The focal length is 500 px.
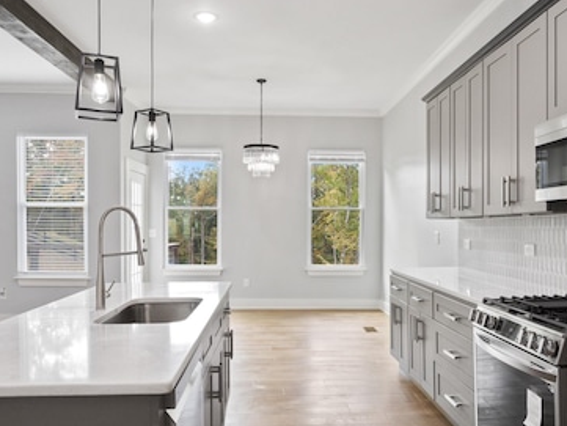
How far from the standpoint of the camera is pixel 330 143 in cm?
752

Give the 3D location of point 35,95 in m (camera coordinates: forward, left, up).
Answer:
(6.29, 3.12, 1.48)

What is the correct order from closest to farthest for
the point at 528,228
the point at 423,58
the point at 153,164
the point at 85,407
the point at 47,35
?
the point at 85,407 → the point at 528,228 → the point at 47,35 → the point at 423,58 → the point at 153,164

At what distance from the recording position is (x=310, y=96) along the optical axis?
261 inches

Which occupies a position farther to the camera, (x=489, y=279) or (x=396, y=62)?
(x=396, y=62)

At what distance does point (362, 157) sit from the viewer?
753 cm

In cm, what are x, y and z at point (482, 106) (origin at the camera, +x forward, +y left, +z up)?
(330, -132, 71)

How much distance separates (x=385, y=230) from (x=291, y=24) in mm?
3914

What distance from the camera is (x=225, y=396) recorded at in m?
3.04

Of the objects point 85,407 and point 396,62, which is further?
point 396,62

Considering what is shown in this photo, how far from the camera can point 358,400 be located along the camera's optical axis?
12.3 feet

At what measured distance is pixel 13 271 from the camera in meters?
6.30

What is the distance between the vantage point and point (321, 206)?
24.7 feet

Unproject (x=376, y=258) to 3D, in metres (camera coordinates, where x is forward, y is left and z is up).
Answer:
(7.50, -1.39, -0.68)

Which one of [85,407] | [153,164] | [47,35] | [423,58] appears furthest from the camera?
[153,164]

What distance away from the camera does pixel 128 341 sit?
71.7 inches

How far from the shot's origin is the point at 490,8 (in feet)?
12.0

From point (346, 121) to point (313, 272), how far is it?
2322mm

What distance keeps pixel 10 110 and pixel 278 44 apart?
12.3 ft

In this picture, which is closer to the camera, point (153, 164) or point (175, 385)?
point (175, 385)

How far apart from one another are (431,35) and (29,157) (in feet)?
16.5

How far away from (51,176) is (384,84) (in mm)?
4331

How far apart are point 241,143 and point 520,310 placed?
18.7 feet
